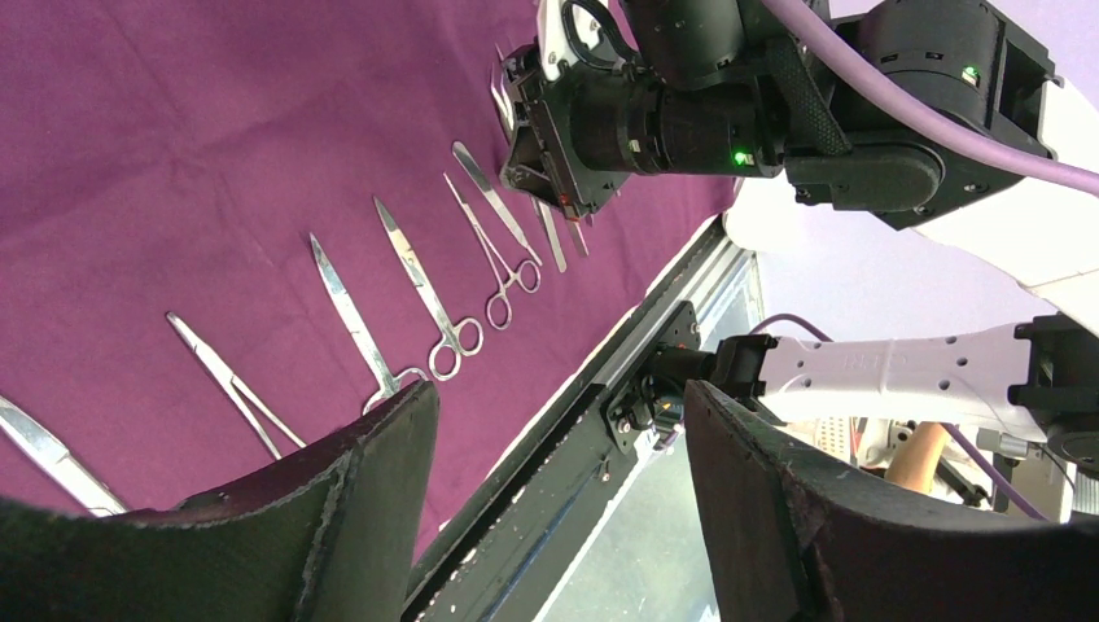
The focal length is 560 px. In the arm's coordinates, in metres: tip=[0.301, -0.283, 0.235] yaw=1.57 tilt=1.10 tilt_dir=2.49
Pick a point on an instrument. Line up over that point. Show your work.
Instrument: at (447, 329)
Where the gripper would land: (237, 325)
Offset right in the picture ≈ 0.138 m
Offset up in the picture ≈ -0.014 m
Picture right, in the arm's axes = (cos(yaw), sin(yaw)) = (cos(1.57), sin(1.57)) = (0.001, 1.000)
Picture up, in the arm's axes = (-sin(yaw), cos(yaw)) = (-1.000, 0.001)
Move = offset right × picture right + offset up × picture up = 0.138 × (0.001, 1.000) + (-0.014) × (-1.000, 0.001) = (0.014, 0.138) m
Target = tip + move = (0.301, -0.283) + (0.014, 0.138) = (0.315, -0.145) m
Distance to move = √(0.014² + 0.138²) = 0.139 m
Lined up before the move (within 0.02 m)? 0.139 ≥ 0.02, so no
